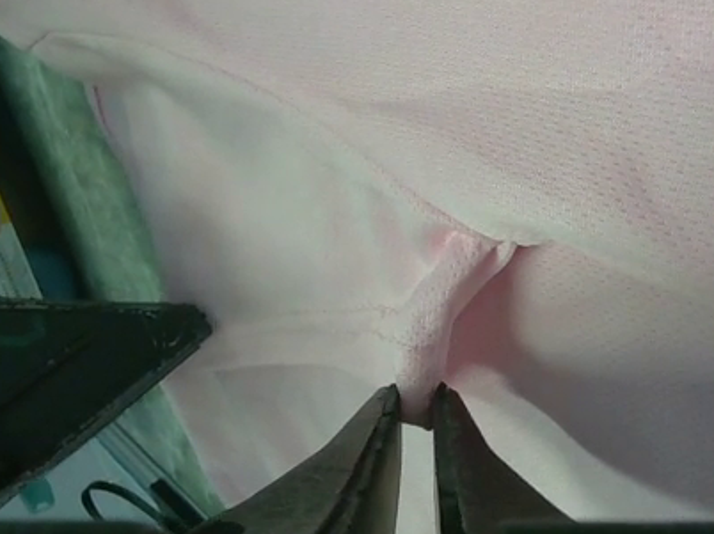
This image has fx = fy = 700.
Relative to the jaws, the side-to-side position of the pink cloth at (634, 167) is 3 centimeters right.
